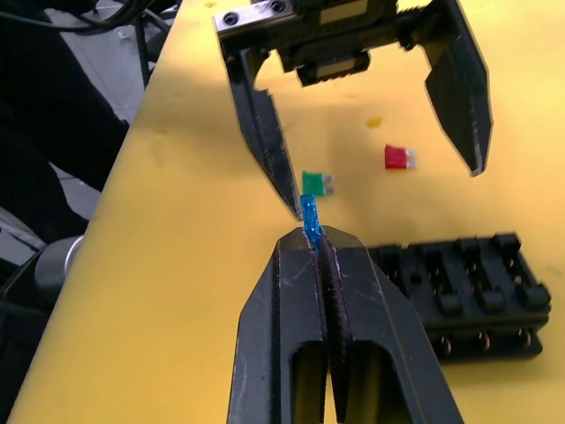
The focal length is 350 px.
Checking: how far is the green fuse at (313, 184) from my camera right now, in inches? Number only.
8.4
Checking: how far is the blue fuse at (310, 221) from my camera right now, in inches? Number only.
3.9
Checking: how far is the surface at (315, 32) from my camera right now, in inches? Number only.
6.0
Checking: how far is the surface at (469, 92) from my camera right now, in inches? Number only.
5.4
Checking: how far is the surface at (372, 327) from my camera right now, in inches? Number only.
2.4
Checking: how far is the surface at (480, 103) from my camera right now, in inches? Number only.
5.4
